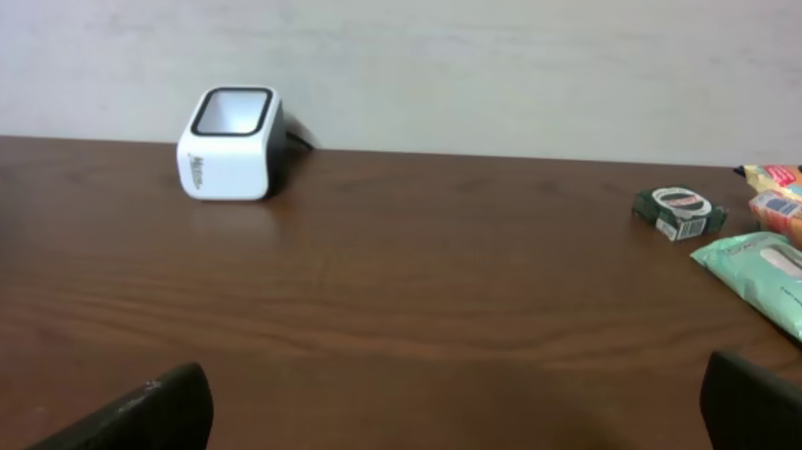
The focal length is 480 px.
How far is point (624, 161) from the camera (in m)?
0.618
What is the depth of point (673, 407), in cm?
29.1
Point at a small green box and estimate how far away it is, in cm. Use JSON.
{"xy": [675, 208], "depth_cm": 46.1}
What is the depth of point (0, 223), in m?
0.453
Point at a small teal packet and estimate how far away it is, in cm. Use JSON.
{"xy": [770, 272], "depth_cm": 37.3}
